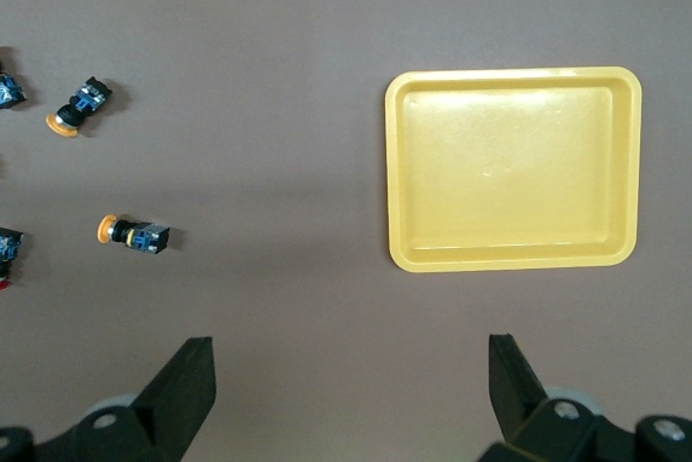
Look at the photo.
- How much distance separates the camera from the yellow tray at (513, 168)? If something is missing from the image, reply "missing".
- roughly 0.637 meters
